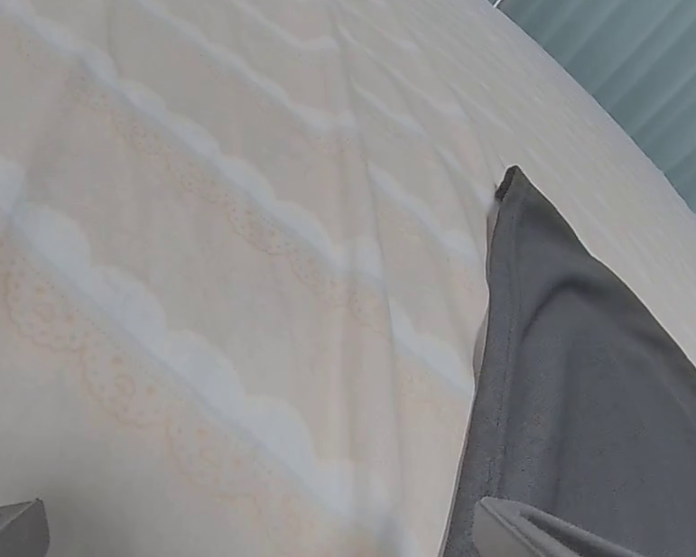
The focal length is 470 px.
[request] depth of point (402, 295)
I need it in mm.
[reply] Roughly 195 mm.
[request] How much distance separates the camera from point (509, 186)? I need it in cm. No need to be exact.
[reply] Close to 30 cm.
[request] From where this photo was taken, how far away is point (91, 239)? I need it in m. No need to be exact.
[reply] 0.12 m.
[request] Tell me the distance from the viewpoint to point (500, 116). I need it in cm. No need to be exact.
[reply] Depth: 44 cm.
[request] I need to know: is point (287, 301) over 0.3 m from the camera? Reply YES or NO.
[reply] NO
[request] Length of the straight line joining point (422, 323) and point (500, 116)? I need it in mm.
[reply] My estimate is 327 mm.
